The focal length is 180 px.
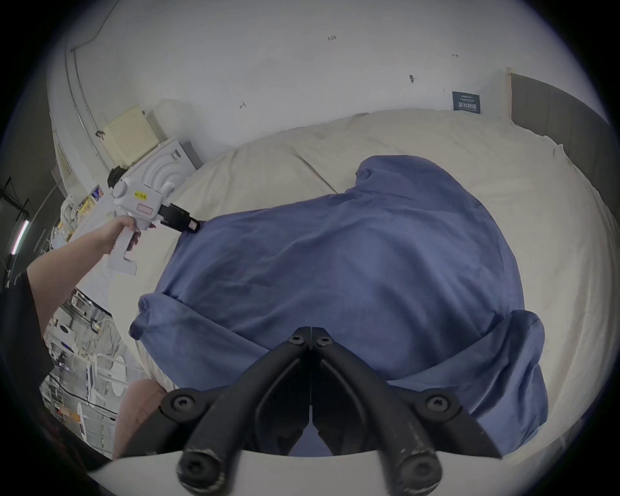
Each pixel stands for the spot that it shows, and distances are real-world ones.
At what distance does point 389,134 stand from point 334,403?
60.1 cm

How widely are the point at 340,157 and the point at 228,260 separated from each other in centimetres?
34.2

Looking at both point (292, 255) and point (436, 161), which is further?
point (436, 161)

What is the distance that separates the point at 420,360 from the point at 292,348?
11.9cm

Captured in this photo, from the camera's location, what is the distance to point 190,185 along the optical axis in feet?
2.68

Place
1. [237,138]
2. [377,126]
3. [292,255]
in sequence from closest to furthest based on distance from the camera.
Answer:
[292,255] → [377,126] → [237,138]

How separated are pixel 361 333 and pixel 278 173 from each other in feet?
1.39

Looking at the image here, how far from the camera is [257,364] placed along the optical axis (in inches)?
2.64

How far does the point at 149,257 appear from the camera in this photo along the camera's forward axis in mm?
448

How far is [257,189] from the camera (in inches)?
16.84

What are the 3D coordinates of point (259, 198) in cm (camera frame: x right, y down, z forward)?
(-11.5, -11.2, 39.5)

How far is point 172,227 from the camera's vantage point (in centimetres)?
34.0

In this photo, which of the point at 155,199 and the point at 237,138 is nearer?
the point at 155,199

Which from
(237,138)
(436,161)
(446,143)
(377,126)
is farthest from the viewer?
(237,138)

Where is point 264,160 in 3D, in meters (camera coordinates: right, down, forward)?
(-0.155, -0.297, 0.568)

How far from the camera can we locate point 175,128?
1.04m

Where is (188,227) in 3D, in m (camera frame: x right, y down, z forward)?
(-0.280, -0.049, 0.362)

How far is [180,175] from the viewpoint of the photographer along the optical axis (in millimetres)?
1079

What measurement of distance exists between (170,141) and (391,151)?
1.47 metres

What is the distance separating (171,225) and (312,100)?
3.069 feet

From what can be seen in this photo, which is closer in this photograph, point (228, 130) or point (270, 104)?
point (270, 104)

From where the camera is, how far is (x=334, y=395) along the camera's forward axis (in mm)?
64

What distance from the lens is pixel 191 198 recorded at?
618 mm
